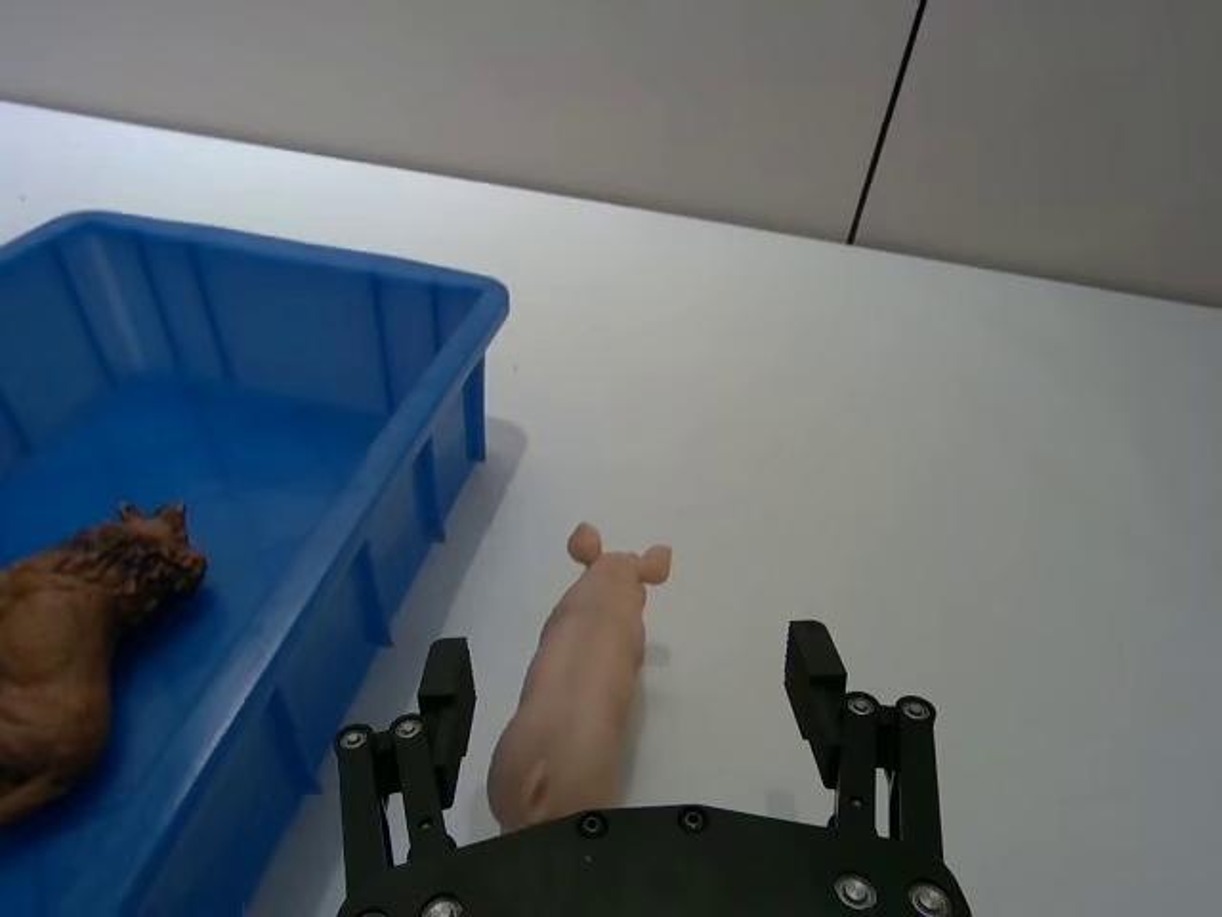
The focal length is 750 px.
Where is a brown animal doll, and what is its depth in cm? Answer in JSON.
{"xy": [558, 759], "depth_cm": 16.8}
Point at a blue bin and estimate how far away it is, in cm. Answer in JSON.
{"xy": [287, 386], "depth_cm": 32.5}
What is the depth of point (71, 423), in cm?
29.9
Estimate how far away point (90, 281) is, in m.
0.296
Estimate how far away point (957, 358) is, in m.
0.410
